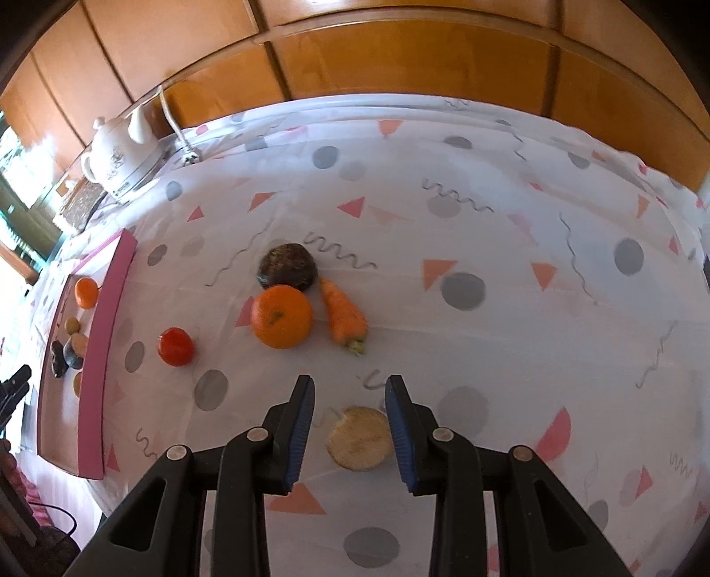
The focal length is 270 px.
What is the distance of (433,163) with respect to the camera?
0.745ft

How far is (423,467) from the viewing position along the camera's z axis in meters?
0.07

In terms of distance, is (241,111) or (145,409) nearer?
(145,409)

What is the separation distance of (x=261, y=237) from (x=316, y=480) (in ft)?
0.64

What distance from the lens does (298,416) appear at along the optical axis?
0.289ft

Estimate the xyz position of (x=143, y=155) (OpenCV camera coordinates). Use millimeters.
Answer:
(-389, -291, 344)

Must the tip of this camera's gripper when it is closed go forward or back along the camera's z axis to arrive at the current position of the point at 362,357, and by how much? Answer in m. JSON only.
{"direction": "forward", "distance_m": 0.035}

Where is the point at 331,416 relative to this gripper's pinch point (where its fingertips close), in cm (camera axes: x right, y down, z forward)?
(-1.1, 2.6, 2.1)

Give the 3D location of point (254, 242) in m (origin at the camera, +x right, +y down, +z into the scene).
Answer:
(-0.084, -0.060, 0.227)

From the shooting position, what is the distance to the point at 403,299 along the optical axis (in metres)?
0.18

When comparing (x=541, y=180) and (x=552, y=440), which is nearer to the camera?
(x=552, y=440)

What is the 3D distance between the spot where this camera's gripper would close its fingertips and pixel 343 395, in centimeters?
3.0

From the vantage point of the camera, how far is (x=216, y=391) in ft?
0.55

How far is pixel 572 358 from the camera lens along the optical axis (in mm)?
132

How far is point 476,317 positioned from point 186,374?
0.686 ft

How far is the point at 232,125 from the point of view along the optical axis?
1.164ft

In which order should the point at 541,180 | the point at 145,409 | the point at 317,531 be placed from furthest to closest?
the point at 541,180
the point at 145,409
the point at 317,531

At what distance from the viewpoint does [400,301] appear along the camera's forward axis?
177 mm

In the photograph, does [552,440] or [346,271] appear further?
[346,271]

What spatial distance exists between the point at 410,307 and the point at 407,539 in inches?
5.63

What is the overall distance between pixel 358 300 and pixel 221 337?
0.341 feet

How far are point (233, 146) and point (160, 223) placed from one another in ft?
0.52

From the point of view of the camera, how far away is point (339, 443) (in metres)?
0.12

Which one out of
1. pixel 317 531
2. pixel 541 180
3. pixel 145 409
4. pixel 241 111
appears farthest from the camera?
pixel 241 111

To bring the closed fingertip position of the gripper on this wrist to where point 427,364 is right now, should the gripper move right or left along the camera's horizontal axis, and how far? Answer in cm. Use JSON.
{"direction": "right", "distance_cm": 4.5}

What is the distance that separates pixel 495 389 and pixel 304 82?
1.453 ft

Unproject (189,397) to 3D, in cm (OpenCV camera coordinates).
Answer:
(-11.6, 6.4, 16.7)
